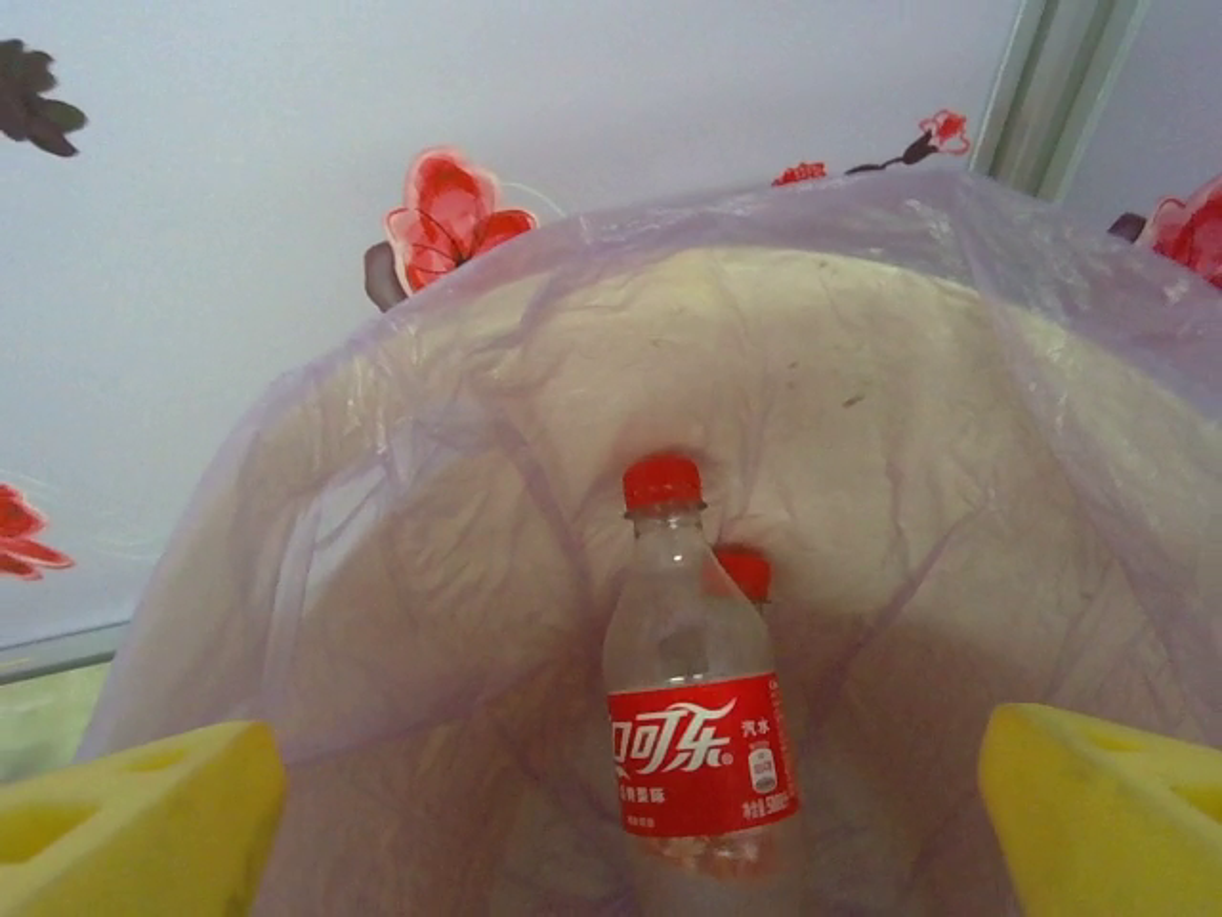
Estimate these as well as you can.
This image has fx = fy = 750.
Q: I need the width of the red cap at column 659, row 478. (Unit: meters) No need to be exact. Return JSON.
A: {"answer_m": 0.03}
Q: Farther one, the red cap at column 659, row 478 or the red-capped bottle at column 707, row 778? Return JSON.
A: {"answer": "red cap"}
